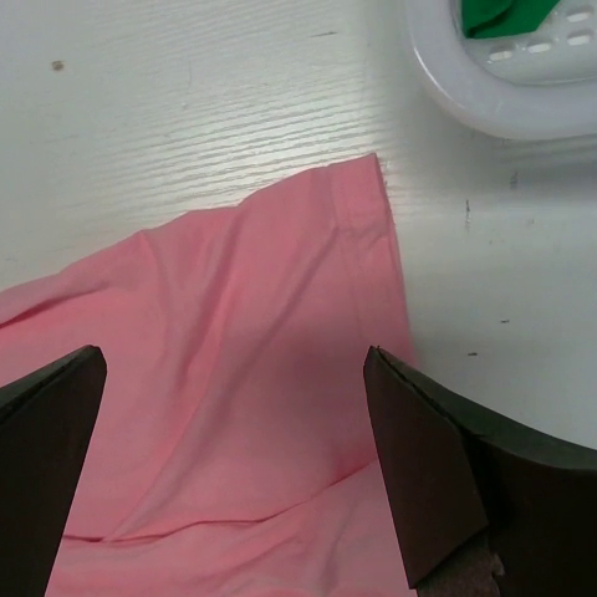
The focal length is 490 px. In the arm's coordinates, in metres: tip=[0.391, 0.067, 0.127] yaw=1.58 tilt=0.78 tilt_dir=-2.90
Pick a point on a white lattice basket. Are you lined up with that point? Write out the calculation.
White lattice basket: pixel (595, 55)
Spot straight below the gripper: (289, 310)
Error right in the picture ~ 0.133 m
Error up in the picture ~ 0.118 m
Picture right, in the arm's axes = (cos(yaw), sin(yaw)) = (cos(1.58), sin(1.58)) = (-0.009, 1.000)
Picture up, in the arm's axes = (-sin(yaw), cos(yaw)) = (-1.000, -0.009)
Move = error right * picture right + error up * picture up = 0.133 * (-0.009, 1.000) + 0.118 * (-1.000, -0.009) = (-0.119, 0.132) m
Target = tip + move = (0.391, 0.067) + (-0.119, 0.132) = (0.272, 0.199) m
Length of the move = sqrt((-0.119)**2 + 0.132**2) = 0.178 m
Lined up (within 0.02 m)? 0.178 >= 0.02, so no
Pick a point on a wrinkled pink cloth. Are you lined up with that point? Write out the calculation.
Wrinkled pink cloth: pixel (233, 484)
Spot straight below the gripper: (289, 310)
Error right in the picture ~ -0.030 m
Error up in the picture ~ -0.104 m
Picture right, in the arm's axes = (cos(yaw), sin(yaw)) = (cos(1.58), sin(1.58)) = (-0.009, 1.000)
Picture up, in the arm's axes = (-sin(yaw), cos(yaw)) = (-1.000, -0.009)
Move = error right * picture right + error up * picture up = -0.030 * (-0.009, 1.000) + (-0.104) * (-1.000, -0.009) = (0.104, -0.029) m
Target = tip + move = (0.391, 0.067) + (0.104, -0.029) = (0.495, 0.038) m
Length of the move = sqrt(0.104**2 + (-0.029)**2) = 0.108 m
Lined up (within 0.02 m)? 0.108 >= 0.02, so no
